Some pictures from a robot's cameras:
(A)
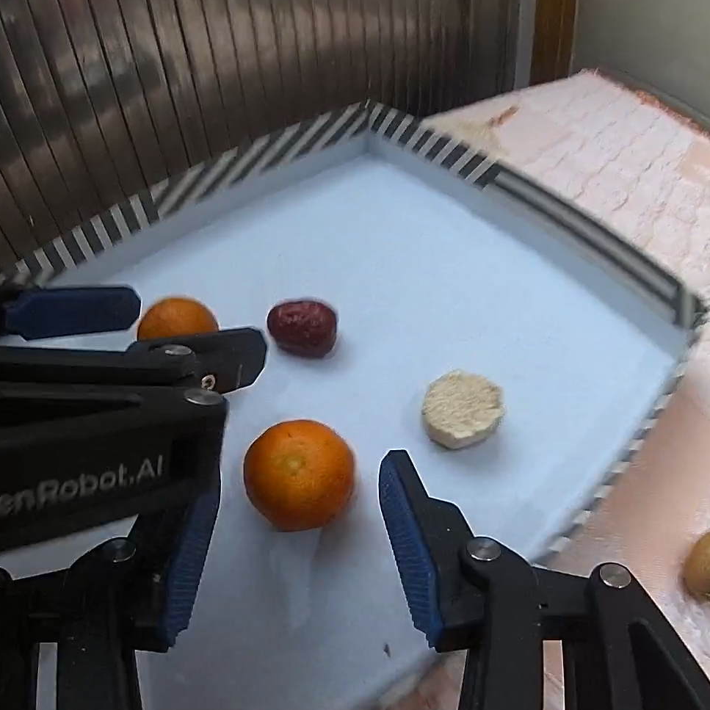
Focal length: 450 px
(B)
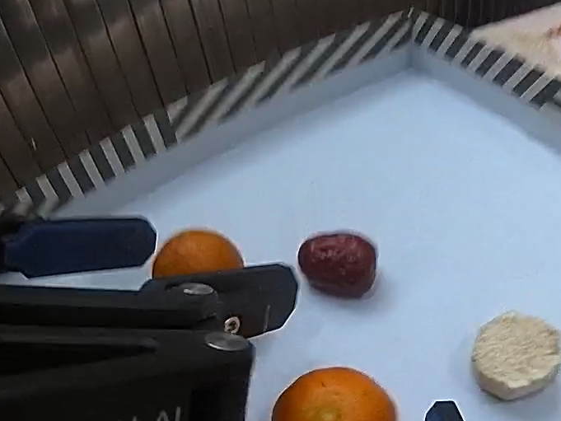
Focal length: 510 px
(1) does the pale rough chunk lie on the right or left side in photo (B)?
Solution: right
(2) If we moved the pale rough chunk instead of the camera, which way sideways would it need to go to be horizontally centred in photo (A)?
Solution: left
